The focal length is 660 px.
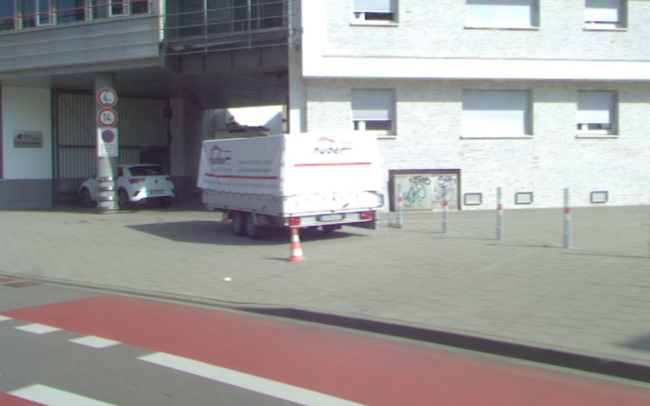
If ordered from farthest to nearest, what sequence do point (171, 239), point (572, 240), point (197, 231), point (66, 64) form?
point (66, 64) → point (197, 231) → point (171, 239) → point (572, 240)

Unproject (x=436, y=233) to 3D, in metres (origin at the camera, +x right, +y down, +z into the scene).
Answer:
(2.33, 0.60, 13.62)

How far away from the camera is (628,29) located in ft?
63.9

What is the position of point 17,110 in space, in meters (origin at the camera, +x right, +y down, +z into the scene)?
(-11.16, -3.26, 24.58)

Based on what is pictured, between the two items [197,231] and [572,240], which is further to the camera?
[197,231]

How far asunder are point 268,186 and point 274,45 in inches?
326

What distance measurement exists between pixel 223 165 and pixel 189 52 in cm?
572

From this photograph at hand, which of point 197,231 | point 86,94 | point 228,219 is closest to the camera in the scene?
point 197,231

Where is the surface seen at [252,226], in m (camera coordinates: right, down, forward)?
(-1.48, 0.47, 13.82)

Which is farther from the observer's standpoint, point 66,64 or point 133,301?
point 66,64

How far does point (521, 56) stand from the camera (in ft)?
63.0

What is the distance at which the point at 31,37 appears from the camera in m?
21.7

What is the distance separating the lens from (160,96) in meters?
28.0

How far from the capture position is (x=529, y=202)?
65.5ft

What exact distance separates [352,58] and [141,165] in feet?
28.3

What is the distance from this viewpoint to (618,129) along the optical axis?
20130 millimetres

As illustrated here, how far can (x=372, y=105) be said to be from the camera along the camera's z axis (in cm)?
1963

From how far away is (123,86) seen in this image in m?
25.2

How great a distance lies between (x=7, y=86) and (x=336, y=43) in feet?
42.7

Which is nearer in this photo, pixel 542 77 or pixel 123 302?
pixel 123 302

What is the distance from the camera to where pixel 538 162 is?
65.3 ft

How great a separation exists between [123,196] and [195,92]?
6065 millimetres

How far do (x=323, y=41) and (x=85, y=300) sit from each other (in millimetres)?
12096
